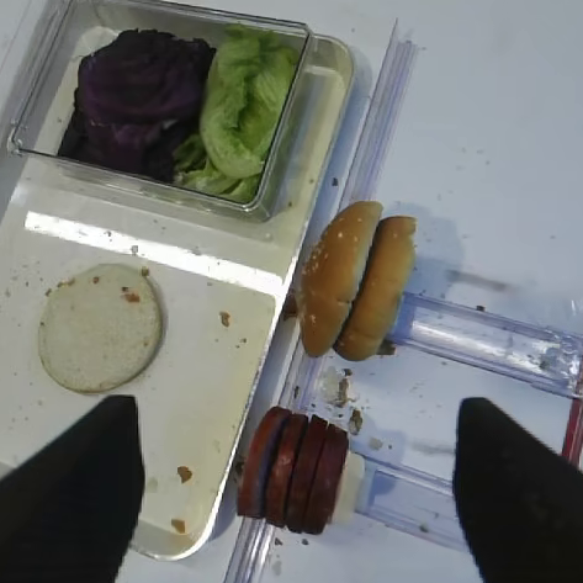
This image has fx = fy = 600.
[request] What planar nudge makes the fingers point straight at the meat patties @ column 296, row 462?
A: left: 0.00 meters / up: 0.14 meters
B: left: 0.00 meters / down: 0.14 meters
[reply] B
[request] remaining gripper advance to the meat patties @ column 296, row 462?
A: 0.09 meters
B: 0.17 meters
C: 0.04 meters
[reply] B
